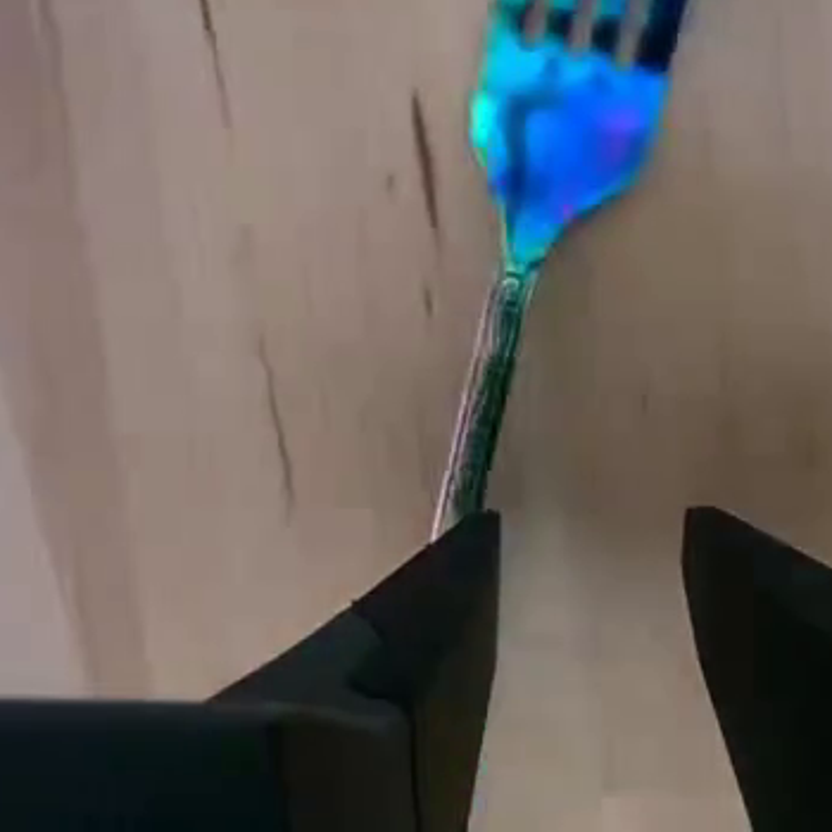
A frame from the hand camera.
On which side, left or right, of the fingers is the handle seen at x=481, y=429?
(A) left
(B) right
A
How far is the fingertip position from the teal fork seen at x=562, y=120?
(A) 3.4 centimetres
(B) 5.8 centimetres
B
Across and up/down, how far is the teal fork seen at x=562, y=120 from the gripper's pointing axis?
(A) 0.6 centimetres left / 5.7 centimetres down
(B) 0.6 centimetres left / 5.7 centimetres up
B
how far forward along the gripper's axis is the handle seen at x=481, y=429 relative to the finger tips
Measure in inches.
0.3 inches
